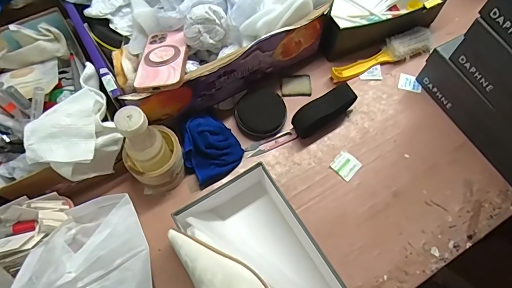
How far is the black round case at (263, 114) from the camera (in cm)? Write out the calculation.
Edges: (234, 114), (286, 114)
Real size across the view ≈ 9.7 cm
Size in the image = 286 − 234 = 52 px
Focal length ≈ 360 px
Depth = focal length × real size ÷ size in the image = 360 × 9.7 ÷ 52 = 67.2 cm
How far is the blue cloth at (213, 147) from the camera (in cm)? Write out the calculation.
Edges: (188, 119), (226, 176)
Real size across the view ≈ 11.8 cm
Size in the image = √((226 − 188)² + (176 − 119)²) = 69 px
Depth = focal length × real size ÷ size in the image = 360 × 11.8 ÷ 69 = 61.6 cm
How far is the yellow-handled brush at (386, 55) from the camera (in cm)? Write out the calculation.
Edges: (330, 72), (432, 36)
Real size across the view ≈ 21.5 cm
Size in the image = √((432 − 330)² + (72 − 36)²) = 108 px
Depth = focal length × real size ÷ size in the image = 360 × 21.5 ÷ 108 = 71.7 cm
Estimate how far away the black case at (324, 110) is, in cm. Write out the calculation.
Edges: (294, 129), (352, 89)
Real size across the view ≈ 12.9 cm
Size in the image = √((352 − 294)² + (129 − 89)²) = 70 px
Depth = focal length × real size ÷ size in the image = 360 × 12.9 ÷ 70 = 66.3 cm
